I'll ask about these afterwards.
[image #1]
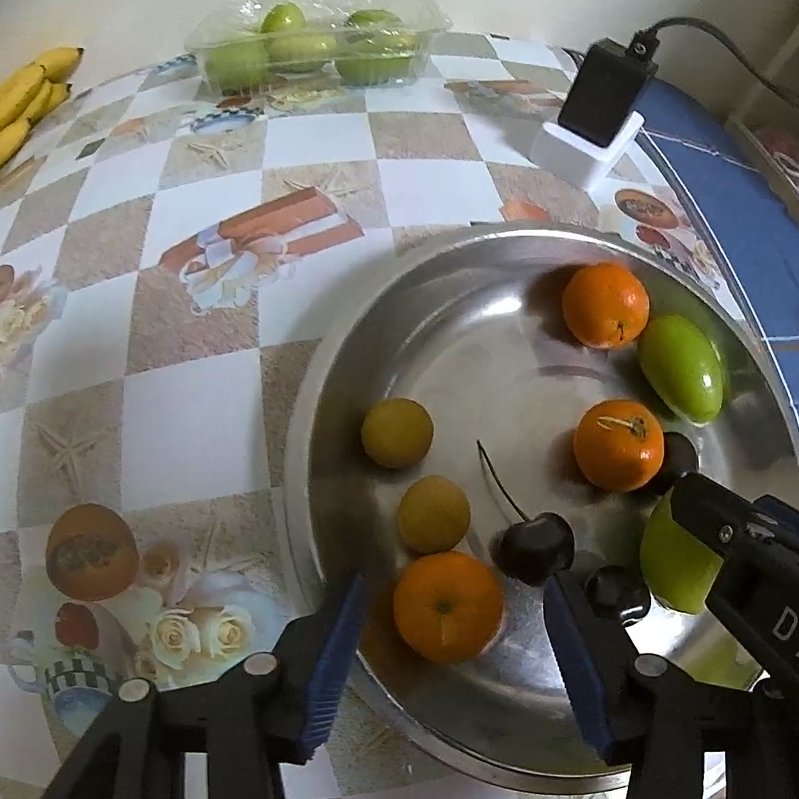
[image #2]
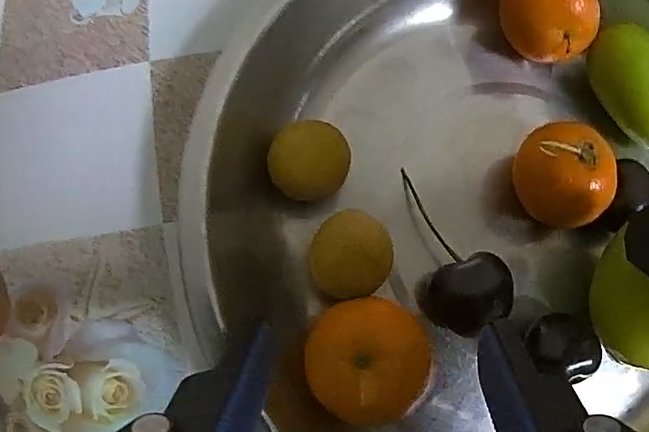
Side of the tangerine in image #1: right.
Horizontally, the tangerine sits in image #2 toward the right.
